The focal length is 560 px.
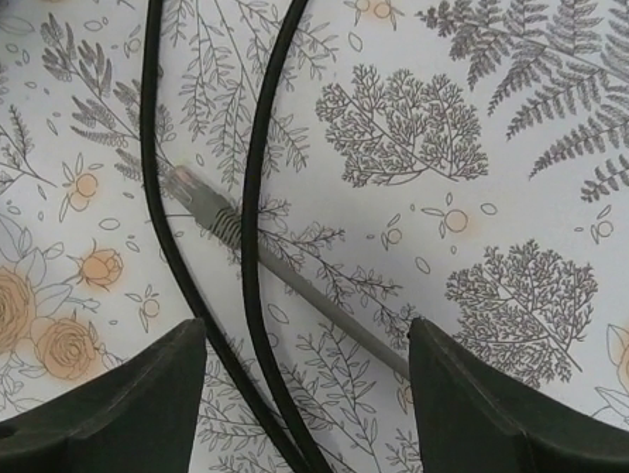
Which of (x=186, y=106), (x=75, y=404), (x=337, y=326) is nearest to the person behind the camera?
(x=75, y=404)

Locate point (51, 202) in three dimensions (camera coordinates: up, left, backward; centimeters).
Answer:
(1.5, 12.1, -25.3)

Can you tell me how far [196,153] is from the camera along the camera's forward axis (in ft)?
0.81

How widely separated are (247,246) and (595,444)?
0.572ft

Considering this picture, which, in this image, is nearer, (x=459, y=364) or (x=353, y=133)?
(x=459, y=364)

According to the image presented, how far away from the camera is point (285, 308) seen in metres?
0.23

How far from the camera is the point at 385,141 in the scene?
0.768ft

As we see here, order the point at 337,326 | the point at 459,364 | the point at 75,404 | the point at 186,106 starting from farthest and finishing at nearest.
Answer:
the point at 186,106 → the point at 337,326 → the point at 459,364 → the point at 75,404

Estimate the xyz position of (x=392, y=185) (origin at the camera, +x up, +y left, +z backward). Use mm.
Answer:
(21, -32, -232)

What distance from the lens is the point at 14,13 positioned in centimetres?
26.6

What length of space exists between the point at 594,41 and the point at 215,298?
189 millimetres

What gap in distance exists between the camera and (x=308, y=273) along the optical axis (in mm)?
233

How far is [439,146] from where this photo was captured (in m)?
0.23

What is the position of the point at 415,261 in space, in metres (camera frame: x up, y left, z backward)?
(-0.010, -0.041, -0.227)

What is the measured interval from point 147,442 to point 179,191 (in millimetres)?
162

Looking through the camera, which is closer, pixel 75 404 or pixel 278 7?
pixel 75 404

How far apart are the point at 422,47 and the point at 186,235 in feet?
0.42

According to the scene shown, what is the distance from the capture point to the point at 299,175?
0.24 m

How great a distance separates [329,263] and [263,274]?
2.9 cm

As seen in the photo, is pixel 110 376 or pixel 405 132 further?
pixel 405 132

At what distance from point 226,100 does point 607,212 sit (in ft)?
0.54

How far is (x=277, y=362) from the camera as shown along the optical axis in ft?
0.76

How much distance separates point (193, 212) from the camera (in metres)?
0.24
